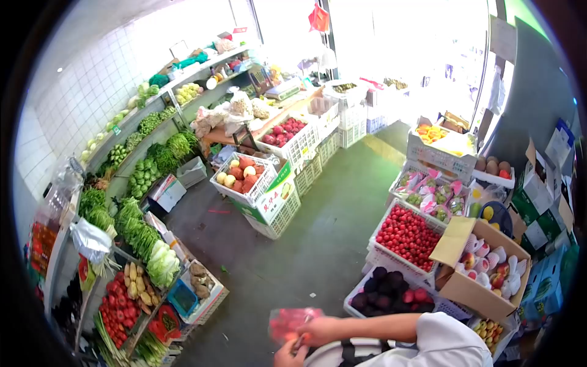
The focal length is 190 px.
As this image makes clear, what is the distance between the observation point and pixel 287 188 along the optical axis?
5.254ft

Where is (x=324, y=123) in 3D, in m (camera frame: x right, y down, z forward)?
(0.255, -0.649, 1.922)

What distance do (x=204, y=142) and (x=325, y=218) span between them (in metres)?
1.609

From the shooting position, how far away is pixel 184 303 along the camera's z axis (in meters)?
1.120

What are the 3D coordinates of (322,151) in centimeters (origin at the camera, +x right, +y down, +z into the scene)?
(25.9, -38.2, 217.1)

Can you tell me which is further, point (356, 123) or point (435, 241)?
point (356, 123)

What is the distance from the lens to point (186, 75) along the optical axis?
191.5 cm

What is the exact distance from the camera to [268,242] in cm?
176.0

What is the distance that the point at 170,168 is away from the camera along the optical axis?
2.069 metres

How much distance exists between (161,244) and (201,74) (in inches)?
118.05

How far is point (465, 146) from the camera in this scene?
38.52 inches

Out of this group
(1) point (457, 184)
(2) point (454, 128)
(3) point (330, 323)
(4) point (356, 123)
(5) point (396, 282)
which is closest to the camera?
(3) point (330, 323)

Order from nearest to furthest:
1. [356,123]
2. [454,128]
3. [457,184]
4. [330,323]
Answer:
[330,323] < [457,184] < [454,128] < [356,123]

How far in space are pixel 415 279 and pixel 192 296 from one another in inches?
64.04

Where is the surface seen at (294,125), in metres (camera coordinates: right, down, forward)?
(-0.057, -0.571, 1.768)

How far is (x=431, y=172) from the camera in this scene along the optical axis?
3.470 feet

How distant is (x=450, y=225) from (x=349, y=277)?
1020mm

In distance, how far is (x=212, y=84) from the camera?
2196 millimetres

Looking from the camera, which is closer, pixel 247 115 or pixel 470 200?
pixel 470 200

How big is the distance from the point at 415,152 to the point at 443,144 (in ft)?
0.749

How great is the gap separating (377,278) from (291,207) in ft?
3.461

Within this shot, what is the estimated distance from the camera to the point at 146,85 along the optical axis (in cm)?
160.0

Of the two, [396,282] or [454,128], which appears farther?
[454,128]
